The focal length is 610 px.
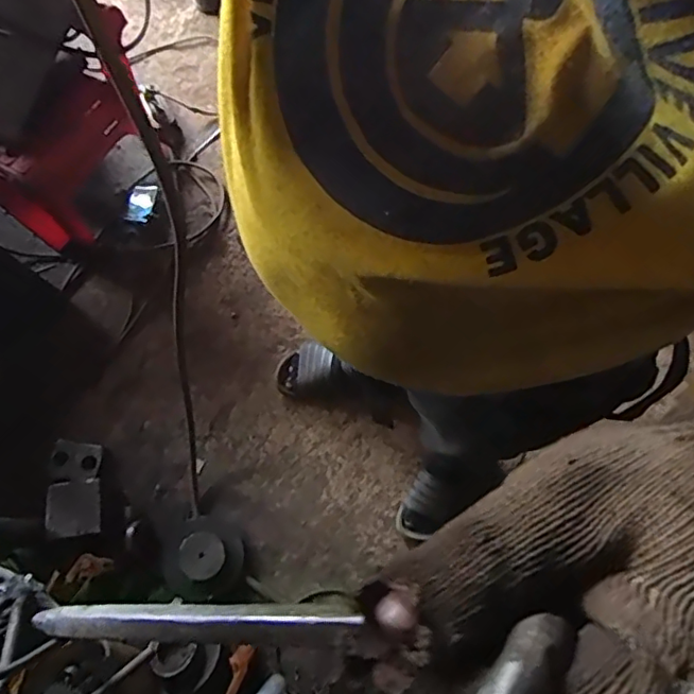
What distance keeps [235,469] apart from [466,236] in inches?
41.03

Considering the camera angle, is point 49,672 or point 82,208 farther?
point 82,208

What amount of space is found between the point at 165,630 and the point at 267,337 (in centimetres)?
108.3

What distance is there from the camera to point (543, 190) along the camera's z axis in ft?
0.700

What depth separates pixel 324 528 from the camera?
1.150 m

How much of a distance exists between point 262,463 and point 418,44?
1.071 m

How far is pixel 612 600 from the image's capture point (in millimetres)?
137

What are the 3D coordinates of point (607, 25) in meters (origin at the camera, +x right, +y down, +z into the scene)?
(0.067, -0.082, 0.155)

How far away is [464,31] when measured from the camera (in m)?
0.195

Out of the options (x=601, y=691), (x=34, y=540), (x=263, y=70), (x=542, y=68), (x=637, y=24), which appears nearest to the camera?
(x=601, y=691)

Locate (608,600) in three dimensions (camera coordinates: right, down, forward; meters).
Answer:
(0.059, 0.057, 0.137)

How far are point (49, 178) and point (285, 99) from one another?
1.193 meters

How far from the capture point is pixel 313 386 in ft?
3.969

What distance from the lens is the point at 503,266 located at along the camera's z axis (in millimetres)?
231

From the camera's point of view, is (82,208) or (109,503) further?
(82,208)

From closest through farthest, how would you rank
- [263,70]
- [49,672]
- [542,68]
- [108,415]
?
[542,68], [263,70], [49,672], [108,415]

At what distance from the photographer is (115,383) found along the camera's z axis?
1.256m

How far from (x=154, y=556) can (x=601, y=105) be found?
1113 millimetres

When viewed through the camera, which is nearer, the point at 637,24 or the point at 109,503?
the point at 637,24

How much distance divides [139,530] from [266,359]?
407 millimetres

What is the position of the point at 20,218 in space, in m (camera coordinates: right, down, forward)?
(-0.750, -0.296, 1.394)

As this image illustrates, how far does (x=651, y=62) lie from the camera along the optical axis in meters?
0.152

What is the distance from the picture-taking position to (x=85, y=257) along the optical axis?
4.430 feet
